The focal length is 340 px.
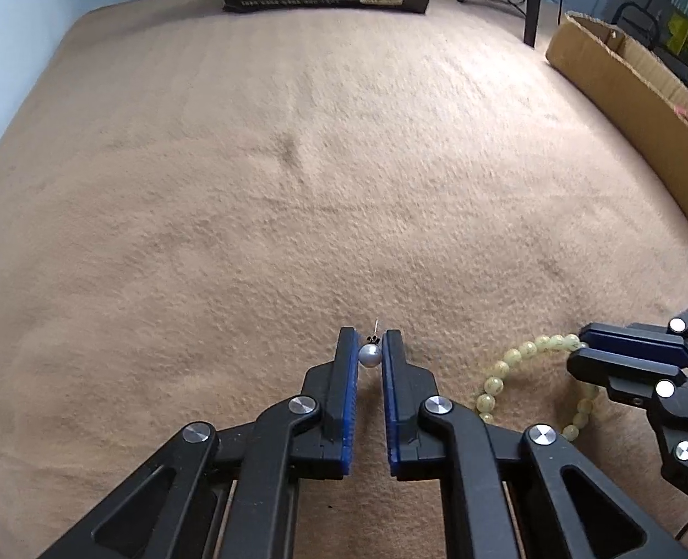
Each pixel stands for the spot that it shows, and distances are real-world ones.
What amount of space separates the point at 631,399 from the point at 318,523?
12.7 cm

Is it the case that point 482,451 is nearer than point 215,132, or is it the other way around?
point 482,451

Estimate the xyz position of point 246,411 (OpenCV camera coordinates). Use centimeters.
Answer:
(-3.8, 5.1, 11.9)

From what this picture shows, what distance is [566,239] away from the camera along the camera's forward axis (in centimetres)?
15.7

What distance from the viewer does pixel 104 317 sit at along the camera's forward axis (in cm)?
12.8

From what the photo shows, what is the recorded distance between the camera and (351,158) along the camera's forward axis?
17.2 cm

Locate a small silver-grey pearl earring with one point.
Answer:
(369,355)

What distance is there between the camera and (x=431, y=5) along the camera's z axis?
0.298m

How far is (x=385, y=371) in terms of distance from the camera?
99 mm

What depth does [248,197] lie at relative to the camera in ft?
0.517

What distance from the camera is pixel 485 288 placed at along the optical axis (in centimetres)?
14.4

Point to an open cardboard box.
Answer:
(651,115)

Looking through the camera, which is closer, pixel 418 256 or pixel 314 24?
pixel 418 256

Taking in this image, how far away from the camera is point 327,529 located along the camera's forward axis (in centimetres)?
10.2

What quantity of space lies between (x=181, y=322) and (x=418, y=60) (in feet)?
0.816

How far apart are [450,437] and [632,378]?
0.089 metres

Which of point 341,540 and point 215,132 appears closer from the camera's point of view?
point 341,540

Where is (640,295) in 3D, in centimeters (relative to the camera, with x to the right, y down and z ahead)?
(17.5, 1.4, 14.4)

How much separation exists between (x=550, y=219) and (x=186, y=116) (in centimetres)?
23.0
